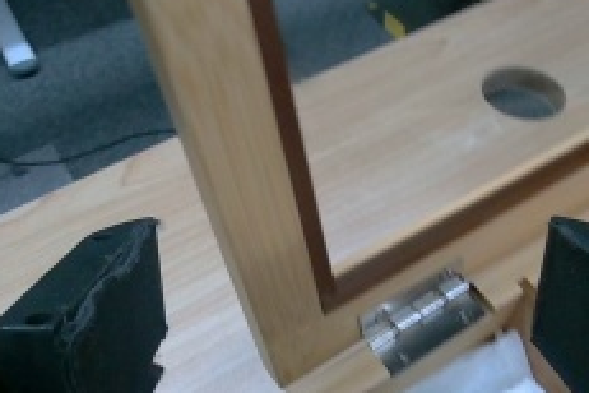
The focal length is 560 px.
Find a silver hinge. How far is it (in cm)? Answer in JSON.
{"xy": [424, 315], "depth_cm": 16.5}
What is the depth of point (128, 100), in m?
1.326
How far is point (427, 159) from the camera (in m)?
0.304
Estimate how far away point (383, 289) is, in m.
0.156
